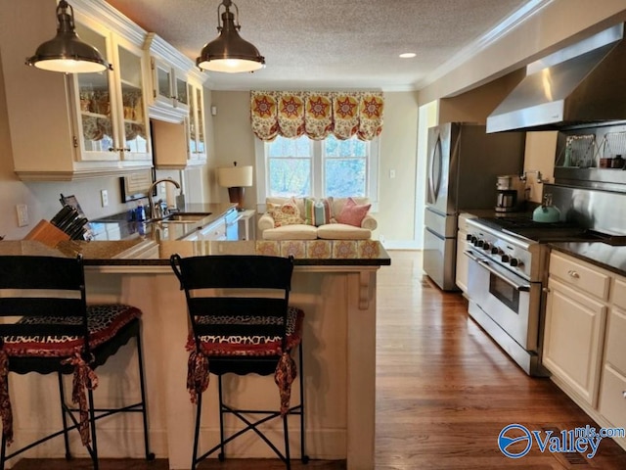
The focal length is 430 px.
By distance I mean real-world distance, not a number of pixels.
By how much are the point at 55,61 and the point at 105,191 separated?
1.55m

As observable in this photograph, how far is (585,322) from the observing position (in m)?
2.15

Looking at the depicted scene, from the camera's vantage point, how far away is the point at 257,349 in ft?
4.89

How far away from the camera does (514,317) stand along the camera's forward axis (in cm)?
282

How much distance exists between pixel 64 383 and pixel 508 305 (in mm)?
2649

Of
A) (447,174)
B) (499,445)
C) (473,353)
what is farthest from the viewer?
(447,174)

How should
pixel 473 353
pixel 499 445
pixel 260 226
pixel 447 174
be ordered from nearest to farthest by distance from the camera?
pixel 499 445 → pixel 473 353 → pixel 447 174 → pixel 260 226

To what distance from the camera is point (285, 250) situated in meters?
1.69

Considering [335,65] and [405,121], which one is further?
[405,121]

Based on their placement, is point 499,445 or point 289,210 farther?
point 289,210

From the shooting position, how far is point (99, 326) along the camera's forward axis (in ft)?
5.21

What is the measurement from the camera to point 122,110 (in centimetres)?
269

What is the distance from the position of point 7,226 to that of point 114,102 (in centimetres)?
94

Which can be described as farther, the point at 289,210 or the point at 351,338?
the point at 289,210

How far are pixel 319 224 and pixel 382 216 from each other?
114 centimetres

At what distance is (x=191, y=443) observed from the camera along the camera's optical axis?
6.09ft

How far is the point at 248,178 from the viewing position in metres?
5.87

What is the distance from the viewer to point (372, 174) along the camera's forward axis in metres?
6.29

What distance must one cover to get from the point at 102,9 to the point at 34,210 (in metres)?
1.17

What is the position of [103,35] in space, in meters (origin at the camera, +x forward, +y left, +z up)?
(2.46, 1.21, 1.15)

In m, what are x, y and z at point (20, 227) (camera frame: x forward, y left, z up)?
(2.24, 1.54, 0.04)

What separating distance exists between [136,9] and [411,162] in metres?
4.35

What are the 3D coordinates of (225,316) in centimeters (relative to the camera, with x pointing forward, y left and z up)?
(158, 32, -30)
